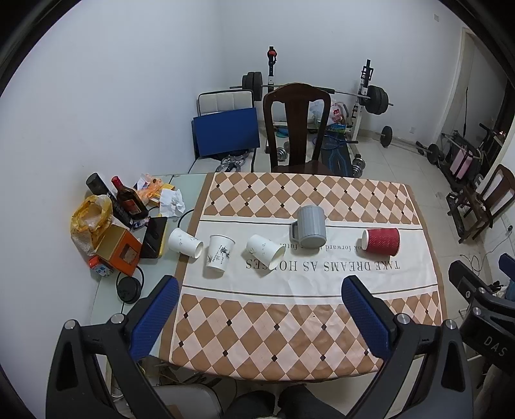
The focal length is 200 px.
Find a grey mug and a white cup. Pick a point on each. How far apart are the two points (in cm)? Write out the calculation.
Grey mug: pixel (308, 230), depth: about 51.7 cm
White cup: pixel (269, 252), depth: about 49.2 cm
Gap across the image: about 11.9 cm
Depth gap = 51.7 - 49.2 = 2.5 cm
Distance = sqrt(gap across the image^2 + depth gap^2) = sqrt(11.9^2 + 2.5^2) = 12.2 cm
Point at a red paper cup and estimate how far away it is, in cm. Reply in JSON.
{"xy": [376, 240], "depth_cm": 49.4}
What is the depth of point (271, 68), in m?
1.519
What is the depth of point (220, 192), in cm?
71.1
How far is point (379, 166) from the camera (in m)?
1.865
